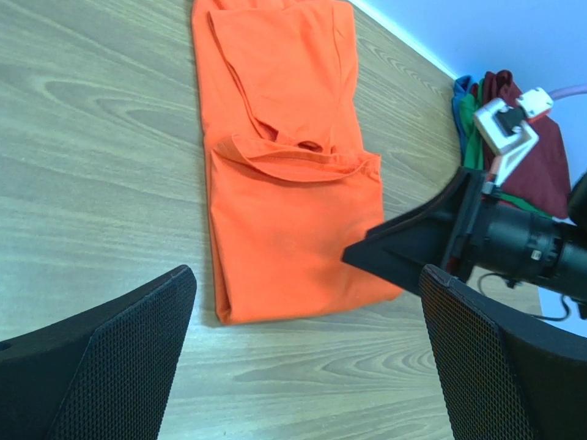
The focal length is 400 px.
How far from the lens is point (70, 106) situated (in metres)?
0.31

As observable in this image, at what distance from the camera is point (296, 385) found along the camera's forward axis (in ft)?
1.21

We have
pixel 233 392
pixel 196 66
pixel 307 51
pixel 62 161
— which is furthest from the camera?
pixel 307 51

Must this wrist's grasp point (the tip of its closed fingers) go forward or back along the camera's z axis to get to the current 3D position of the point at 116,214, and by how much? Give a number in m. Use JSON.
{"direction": "forward", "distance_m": 0.164}

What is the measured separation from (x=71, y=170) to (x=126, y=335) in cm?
24.3

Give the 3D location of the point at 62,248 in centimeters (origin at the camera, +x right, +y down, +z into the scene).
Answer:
(-15.9, 2.0, 28.5)

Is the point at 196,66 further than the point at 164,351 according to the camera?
Yes

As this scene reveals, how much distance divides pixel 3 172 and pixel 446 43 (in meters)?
0.69

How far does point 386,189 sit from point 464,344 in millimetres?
444

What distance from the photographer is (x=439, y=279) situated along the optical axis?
12.5cm

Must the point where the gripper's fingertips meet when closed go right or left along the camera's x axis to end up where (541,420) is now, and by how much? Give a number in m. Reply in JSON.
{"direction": "right", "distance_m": 0.037}

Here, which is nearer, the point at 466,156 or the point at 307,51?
the point at 307,51

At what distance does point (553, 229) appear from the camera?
291 mm

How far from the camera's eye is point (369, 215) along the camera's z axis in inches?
18.47

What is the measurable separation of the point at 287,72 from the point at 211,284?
25.2cm

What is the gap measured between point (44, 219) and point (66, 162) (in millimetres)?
45

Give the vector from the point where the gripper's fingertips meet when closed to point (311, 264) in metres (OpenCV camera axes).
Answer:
(0.013, 0.022, 0.237)

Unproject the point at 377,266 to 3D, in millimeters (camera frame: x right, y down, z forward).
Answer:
(68, 37, 314)

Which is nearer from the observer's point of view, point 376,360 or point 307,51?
point 376,360

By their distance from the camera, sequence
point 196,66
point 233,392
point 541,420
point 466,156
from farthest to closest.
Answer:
1. point 466,156
2. point 196,66
3. point 233,392
4. point 541,420

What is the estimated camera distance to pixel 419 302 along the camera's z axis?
514 millimetres

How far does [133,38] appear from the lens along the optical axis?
0.36m

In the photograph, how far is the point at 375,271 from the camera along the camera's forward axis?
0.32 meters

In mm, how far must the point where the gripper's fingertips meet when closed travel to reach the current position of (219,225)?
207

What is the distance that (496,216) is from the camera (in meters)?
0.30

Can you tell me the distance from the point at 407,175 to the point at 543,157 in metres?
0.32

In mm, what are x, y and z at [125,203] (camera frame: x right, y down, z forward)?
(-130, -12, 318)
